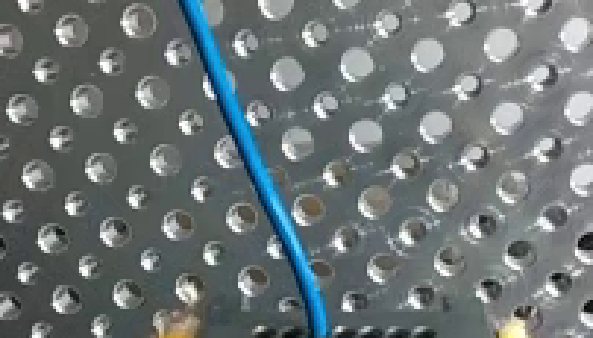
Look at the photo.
From the camera, how far is the surface at (253, 192)? 10.3 inches.
Can you tell if the surface at (22, 186) is more than 20 inches away from the camera? Return a boolean. False
depth of the surface at (582, 54) 9.5 inches.
how far away is the surface at (391, 7) from the camera in this shot 9.7 inches.
What's the straight distance from the surface at (582, 54) over to the surface at (248, 210)? 4.1 inches.
Can you estimate how far the surface at (22, 186) is from the surface at (471, 204)? 5.3 inches.
Now find how far the surface at (253, 192) is from the surface at (54, 295). 2.9 inches.
